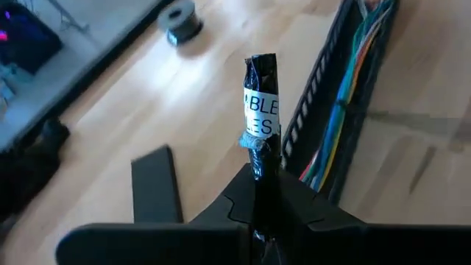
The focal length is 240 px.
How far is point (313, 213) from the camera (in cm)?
6.3
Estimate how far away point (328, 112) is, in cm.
24.1
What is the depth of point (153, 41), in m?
0.42
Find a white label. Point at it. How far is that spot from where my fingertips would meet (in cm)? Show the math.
Where the fingertips would meet: pixel (259, 175), depth ≈ 11.0 cm
White label: pixel (260, 102), depth ≈ 7.9 cm
Forward = object depth - fingertip depth = 7.9 - 11.0 = -3.1 cm
Right of the fingertips ≈ -0.2 cm
Down from the fingertips ≈ -2.9 cm
Distance = √(forward² + right² + down²) = √((-3.1)² + (-0.2)² + (-2.9)²) = 4.2 cm
